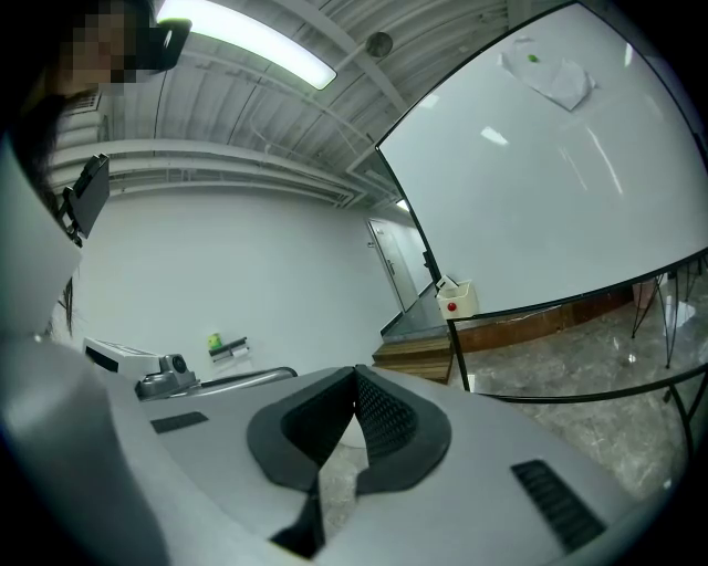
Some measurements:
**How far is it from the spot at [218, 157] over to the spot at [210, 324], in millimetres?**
Around 1475 millimetres

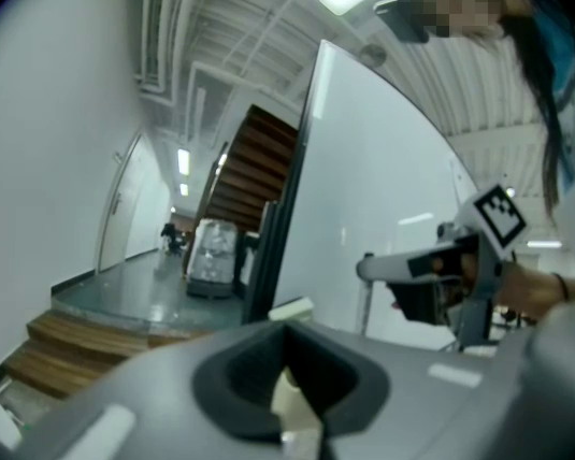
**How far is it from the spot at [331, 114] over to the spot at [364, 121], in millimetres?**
Around 97 millimetres

